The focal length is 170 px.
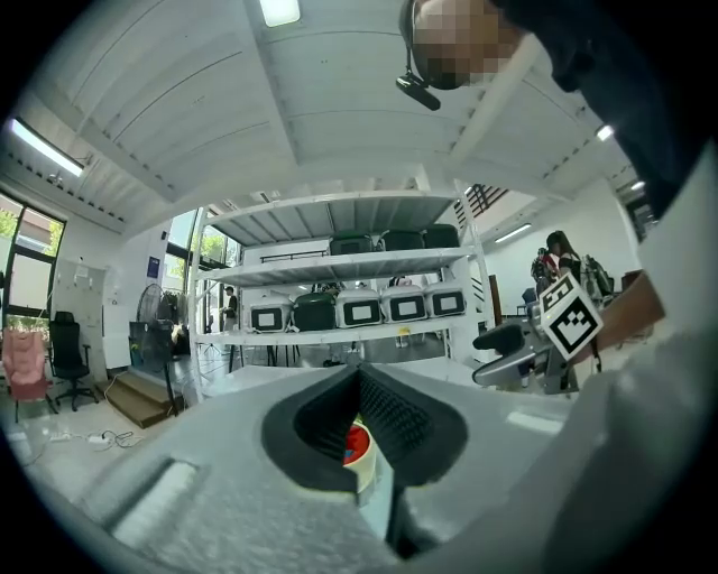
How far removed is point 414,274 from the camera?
153.9 cm

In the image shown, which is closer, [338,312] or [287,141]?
[338,312]

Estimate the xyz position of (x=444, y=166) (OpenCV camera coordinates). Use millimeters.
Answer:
(1085, -1424, 1696)

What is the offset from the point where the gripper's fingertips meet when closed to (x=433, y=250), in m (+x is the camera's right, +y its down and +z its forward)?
(0.448, -0.241, 0.827)

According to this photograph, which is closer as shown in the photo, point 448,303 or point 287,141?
point 448,303

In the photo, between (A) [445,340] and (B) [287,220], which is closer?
(B) [287,220]

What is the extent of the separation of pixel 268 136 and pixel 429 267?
2.056 m

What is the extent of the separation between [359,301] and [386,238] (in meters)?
0.438

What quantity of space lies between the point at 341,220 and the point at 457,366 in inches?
58.94

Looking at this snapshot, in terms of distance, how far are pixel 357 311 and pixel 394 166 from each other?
1700 millimetres

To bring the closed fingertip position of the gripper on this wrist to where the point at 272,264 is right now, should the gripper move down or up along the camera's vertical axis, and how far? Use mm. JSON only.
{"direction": "up", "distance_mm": 160}

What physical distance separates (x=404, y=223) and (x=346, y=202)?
64.9 centimetres

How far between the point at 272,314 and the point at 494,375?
1133 mm

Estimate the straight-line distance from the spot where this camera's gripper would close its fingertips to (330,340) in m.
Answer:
0.804

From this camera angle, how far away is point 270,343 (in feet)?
2.800

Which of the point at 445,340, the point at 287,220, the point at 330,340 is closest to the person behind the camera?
the point at 330,340

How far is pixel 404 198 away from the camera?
1093mm

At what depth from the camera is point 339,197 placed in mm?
996

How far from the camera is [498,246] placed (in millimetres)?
4191

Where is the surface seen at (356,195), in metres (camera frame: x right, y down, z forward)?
(-0.001, -0.547, 0.996)

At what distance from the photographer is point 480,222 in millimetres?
3947

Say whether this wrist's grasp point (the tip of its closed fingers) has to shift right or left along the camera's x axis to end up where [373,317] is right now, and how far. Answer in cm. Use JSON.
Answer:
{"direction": "right", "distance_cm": 10.0}

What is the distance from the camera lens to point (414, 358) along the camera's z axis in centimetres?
272.0

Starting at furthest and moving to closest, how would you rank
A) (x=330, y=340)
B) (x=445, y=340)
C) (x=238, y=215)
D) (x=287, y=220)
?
(x=445, y=340), (x=287, y=220), (x=238, y=215), (x=330, y=340)

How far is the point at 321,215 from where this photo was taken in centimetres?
122.2

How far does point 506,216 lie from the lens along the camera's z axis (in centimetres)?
318.5

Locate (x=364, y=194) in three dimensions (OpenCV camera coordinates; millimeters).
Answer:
(49, -557, 999)
